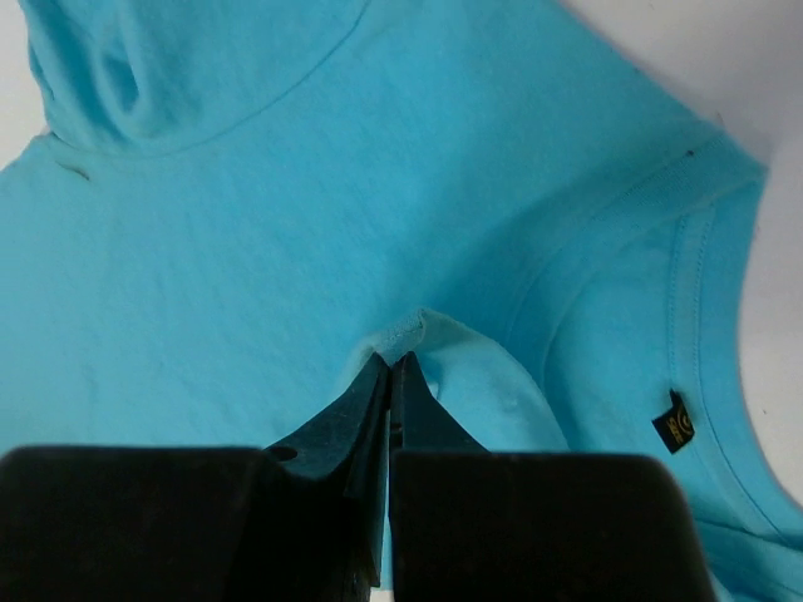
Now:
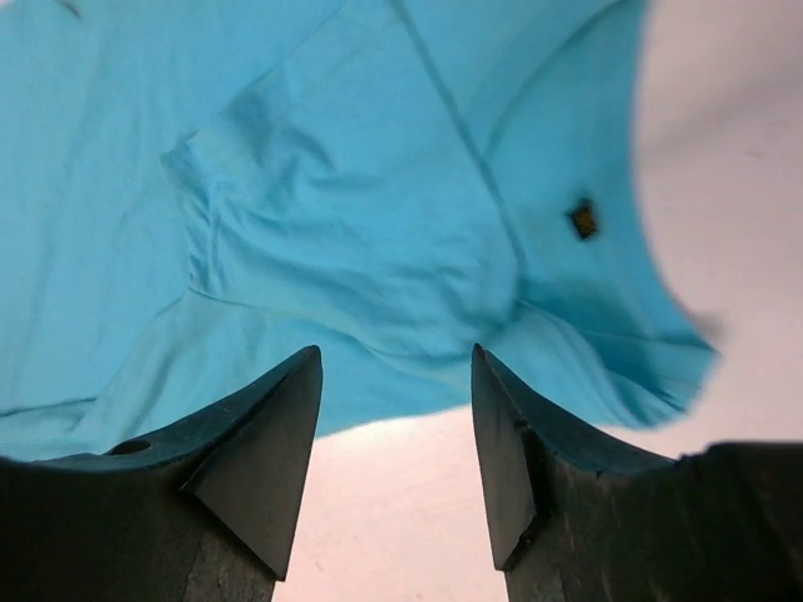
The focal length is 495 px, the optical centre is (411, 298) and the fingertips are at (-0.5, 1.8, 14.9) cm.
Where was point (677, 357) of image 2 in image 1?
[796, 565]
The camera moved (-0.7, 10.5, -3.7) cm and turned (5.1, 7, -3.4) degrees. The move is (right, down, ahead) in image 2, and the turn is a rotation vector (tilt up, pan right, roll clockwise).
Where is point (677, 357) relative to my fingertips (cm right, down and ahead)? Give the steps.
Same point in image 1: (796, 565)
Lens distortion: small
With the camera's turn undone = (796, 565) rotated by (-5.1, -7, 3.4) degrees = (707, 620)
Shift in y = 620 − 357 = 263 px
Pixels from centre = 620 − 298 = 322 px
Depth = (focal length × move down − pixels from centre × move ahead) ÷ shift = (495 × 10.5 − 322 × (-3.7)) ÷ 263 = (5197.5 − (-1191.4)) ÷ 263 = 6388.9 ÷ 263 = 24.3 cm
Right of the camera = (x − centre x) × depth ÷ focal length = (677 − 411) × 24.3 ÷ 495 = 13.1 cm
Down from the camera = (y − centre y) × depth ÷ focal length = (357 − 298) × 24.3 ÷ 495 = 2.9 cm
From the fingertips = (right, down, depth) − fingertips = (13.1, 2.9, 24.3) − (-0.5, 1.8, 14.9) = (13.6, 1.1, 9.4) cm
Between the fingers? no
